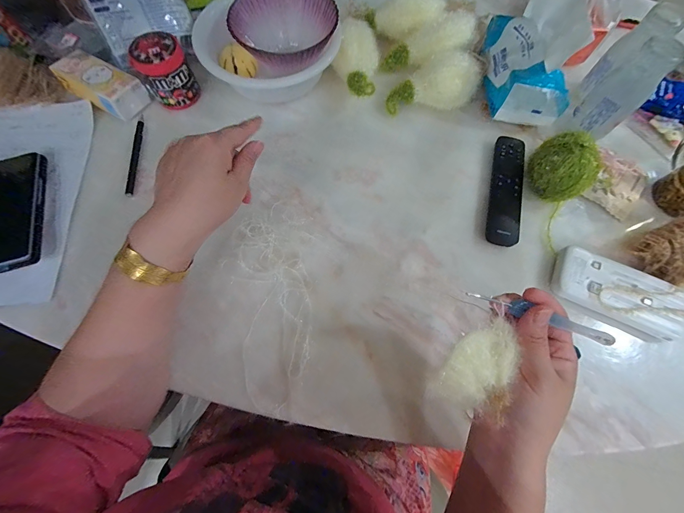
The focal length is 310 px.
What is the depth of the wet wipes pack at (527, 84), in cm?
44.9
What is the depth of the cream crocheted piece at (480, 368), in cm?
22.7
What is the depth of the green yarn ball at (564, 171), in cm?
39.1
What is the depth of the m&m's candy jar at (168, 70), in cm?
42.9
